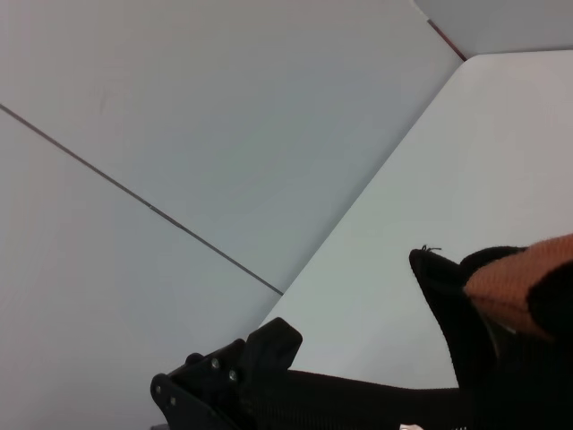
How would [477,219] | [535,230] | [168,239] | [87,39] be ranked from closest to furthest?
[535,230], [477,219], [87,39], [168,239]

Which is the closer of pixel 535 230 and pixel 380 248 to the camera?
pixel 535 230

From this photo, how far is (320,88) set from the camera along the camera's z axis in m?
0.676

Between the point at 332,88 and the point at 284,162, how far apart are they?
111mm

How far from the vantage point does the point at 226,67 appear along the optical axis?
632mm

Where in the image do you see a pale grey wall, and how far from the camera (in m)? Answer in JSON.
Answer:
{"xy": [179, 134], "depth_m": 0.633}

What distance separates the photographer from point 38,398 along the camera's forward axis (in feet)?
2.158

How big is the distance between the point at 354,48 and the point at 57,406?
1.876 ft

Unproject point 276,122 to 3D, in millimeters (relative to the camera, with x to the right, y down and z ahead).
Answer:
(-20, -116, 668)

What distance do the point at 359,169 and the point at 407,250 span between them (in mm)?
186

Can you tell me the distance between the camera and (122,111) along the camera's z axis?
0.607 m

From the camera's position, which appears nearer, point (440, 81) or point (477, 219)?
point (477, 219)

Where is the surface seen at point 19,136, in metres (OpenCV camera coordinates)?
(-0.289, -0.084, 0.580)

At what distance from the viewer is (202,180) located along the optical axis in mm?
657

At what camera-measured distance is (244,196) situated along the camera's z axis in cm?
67.9

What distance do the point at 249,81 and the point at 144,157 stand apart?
15.1 centimetres

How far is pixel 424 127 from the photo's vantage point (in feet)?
2.284

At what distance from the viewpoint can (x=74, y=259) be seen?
2.069ft
